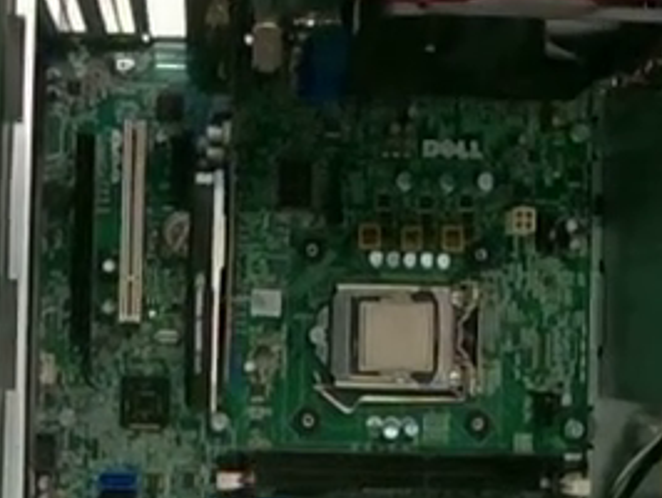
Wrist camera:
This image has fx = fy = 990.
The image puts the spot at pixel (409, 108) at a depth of 44.4 centimeters.
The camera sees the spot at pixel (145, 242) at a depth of 42.2 centimeters.
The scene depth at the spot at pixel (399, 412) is 43.4 centimeters.
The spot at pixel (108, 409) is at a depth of 41.6 centimeters.
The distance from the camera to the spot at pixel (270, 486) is 41.5 centimeters.
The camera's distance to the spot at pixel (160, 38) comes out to 43.6 centimeters.
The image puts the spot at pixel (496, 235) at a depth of 44.9 centimeters.
